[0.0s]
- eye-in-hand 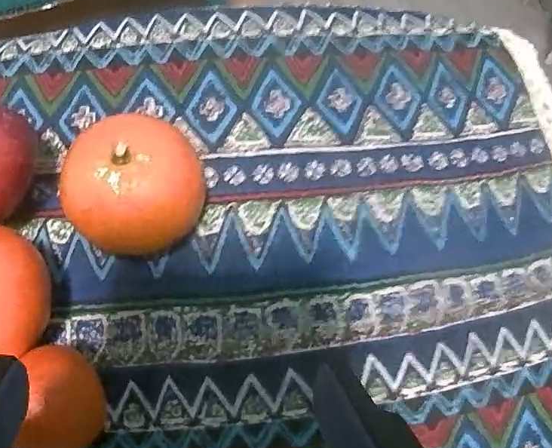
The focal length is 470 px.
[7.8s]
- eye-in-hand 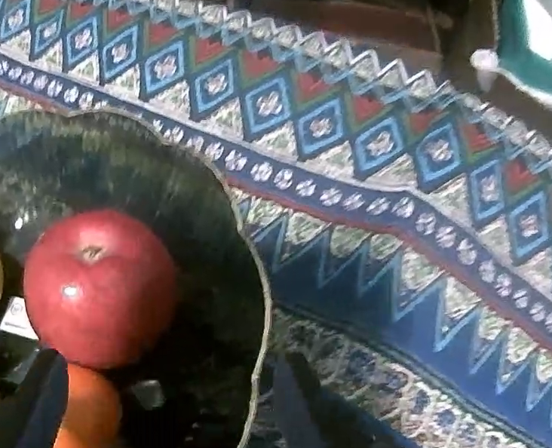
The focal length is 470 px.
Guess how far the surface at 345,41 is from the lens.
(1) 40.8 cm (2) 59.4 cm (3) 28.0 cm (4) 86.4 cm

3

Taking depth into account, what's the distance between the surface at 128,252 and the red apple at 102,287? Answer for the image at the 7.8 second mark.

1.8 cm

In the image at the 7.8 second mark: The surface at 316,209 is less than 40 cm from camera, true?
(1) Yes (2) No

1

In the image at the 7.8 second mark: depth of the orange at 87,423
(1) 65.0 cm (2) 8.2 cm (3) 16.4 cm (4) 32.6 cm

3

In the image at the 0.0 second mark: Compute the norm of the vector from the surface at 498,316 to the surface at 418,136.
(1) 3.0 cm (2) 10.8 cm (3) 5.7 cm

2

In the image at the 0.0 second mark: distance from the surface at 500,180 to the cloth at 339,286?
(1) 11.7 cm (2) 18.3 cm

1

